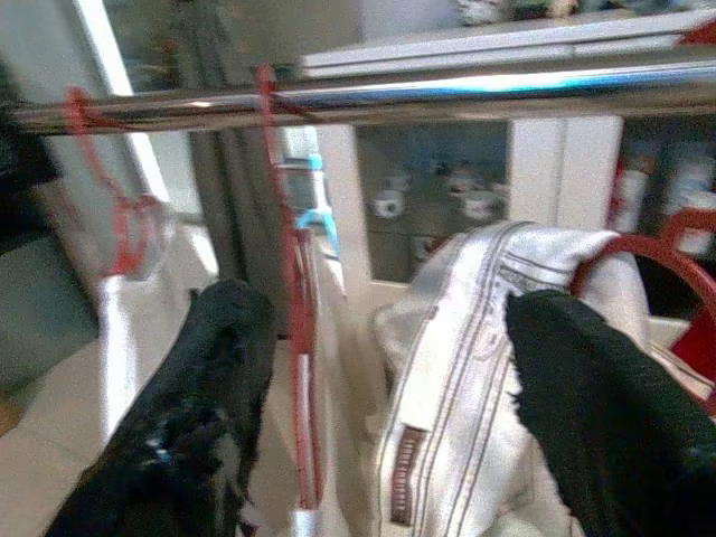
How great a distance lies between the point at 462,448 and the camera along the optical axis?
0.250 metres

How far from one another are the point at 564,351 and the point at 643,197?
0.725 meters

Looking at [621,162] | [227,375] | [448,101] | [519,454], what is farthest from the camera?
[621,162]

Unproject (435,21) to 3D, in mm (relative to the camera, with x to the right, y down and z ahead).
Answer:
(152, -463, 864)

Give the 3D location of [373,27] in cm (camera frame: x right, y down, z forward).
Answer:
(3.4, -48.6, 92.9)

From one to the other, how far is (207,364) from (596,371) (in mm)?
61

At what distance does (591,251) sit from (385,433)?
6.27 inches

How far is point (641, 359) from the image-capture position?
0.069 metres

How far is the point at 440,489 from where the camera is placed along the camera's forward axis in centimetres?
25.4

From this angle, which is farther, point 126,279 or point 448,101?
point 126,279

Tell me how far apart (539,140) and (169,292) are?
50.4cm

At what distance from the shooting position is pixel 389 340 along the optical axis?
44.2cm

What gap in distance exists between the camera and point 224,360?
0.072 metres

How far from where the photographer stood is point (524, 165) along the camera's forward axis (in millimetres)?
627

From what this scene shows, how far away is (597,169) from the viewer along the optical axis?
1.929 feet

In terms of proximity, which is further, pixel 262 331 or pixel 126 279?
pixel 126 279

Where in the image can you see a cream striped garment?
(446, 380)

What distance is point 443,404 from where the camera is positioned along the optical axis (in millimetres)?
261
